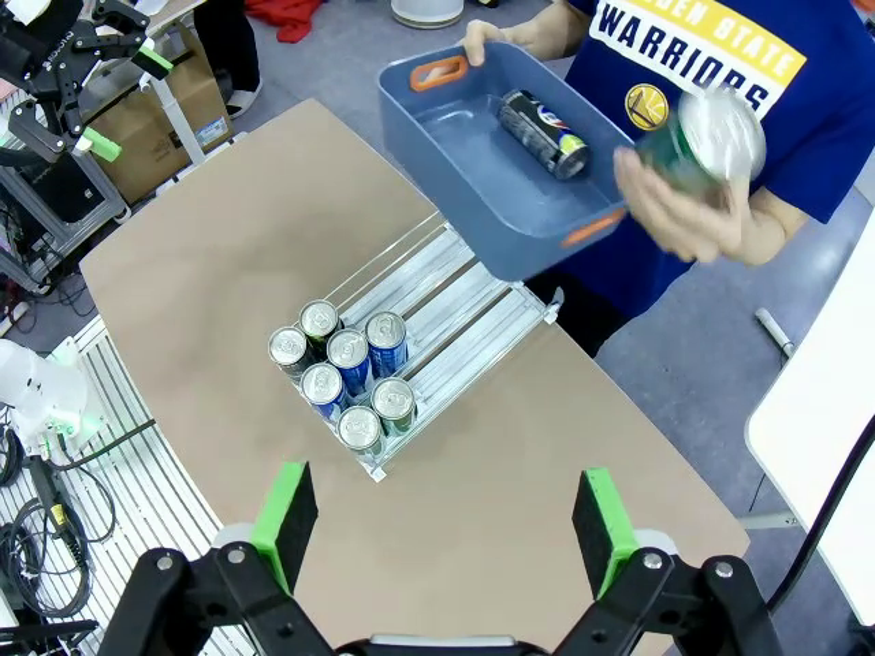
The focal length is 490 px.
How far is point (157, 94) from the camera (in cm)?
158.8
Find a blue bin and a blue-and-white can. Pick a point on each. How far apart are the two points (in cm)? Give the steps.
Blue bin: at (514, 190), depth ≈ 53.7 cm
Blue-and-white can: at (387, 331), depth ≈ 61.1 cm
Difference in the image plane ≈ 21.8 cm
Depth difference = 61.1 - 53.7 = 7.4 cm
Straight-line distance = sqrt(difference in the image plane^2 + depth difference^2) = sqrt(21.8^2 + 7.4^2) = 23.0 cm
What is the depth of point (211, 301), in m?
0.768
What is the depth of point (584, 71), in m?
0.581
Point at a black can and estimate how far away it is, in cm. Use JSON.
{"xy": [544, 135], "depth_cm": 51.1}
